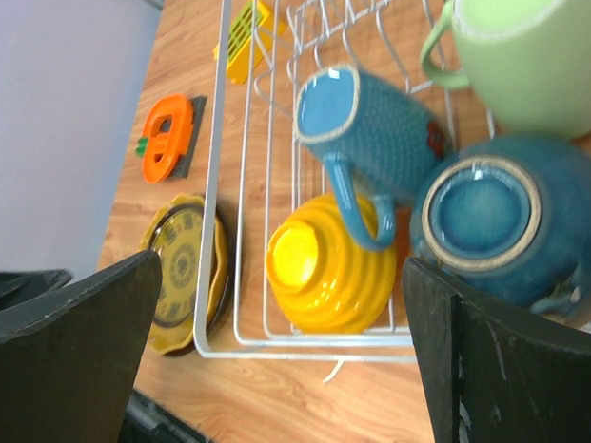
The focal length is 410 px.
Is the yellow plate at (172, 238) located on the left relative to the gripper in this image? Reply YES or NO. YES.
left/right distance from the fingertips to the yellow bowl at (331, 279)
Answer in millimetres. 32 mm to the right.
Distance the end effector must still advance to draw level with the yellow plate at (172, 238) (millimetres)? 231 mm.
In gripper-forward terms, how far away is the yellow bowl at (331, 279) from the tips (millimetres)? 72 mm.
